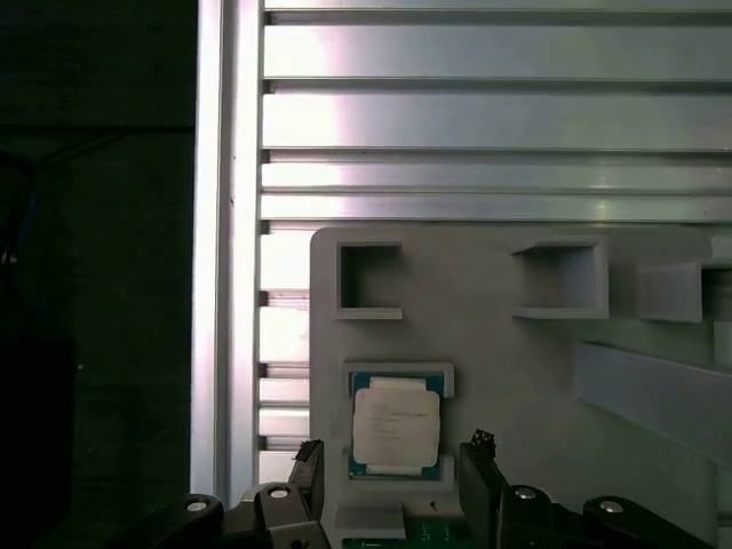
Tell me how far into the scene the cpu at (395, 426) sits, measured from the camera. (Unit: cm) Approx. 22.6 cm.
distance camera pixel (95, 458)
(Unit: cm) Approx. 108.0 cm.
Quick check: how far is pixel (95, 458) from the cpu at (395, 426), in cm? Approx. 113.8 cm.
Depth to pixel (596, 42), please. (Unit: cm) Approx. 25.2 cm.
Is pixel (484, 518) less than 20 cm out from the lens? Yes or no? Yes.
